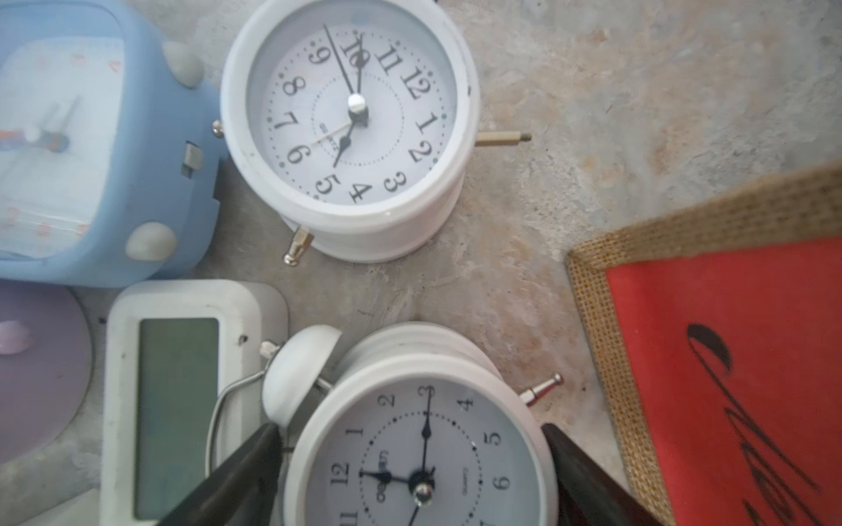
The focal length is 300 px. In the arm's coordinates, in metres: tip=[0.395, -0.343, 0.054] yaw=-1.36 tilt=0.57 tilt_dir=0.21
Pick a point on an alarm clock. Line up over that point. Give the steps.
Alarm clock: at (92, 84)
Spot straight below the gripper: (415, 434)
Gap right in the image ≈ -0.114 m
Gap up in the image ≈ 0.111 m
Image right, in the arm's axes = (cos(yaw), sin(yaw)) = (cos(-1.36), sin(-1.36)) = (0.209, -0.978)
Image up, in the arm's axes = (-sin(yaw), cos(yaw)) = (0.978, 0.209)
Move = gap right × image right + gap up × image up = -0.114 × (0.209, -0.978) + 0.111 × (0.978, 0.209) = (0.085, 0.135) m
Target = tip + move = (0.395, -0.343) + (0.085, 0.135) = (0.480, -0.208) m
Distance to move = √(0.085² + 0.135²) = 0.160 m
Lined up already (within 0.02 m)? 0.160 ≥ 0.02, so no
